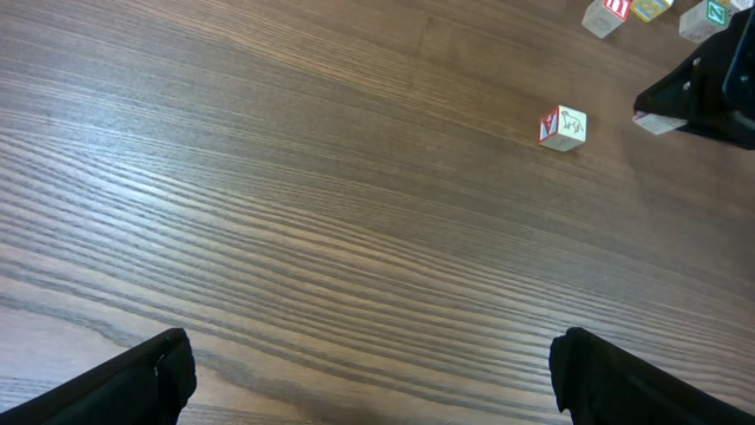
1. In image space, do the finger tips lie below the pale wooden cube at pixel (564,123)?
Yes.
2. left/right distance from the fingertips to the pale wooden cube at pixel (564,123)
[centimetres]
Around 17.0 centimetres to the right.
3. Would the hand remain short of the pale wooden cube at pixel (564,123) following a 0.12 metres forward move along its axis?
yes
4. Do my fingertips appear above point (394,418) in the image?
Yes.
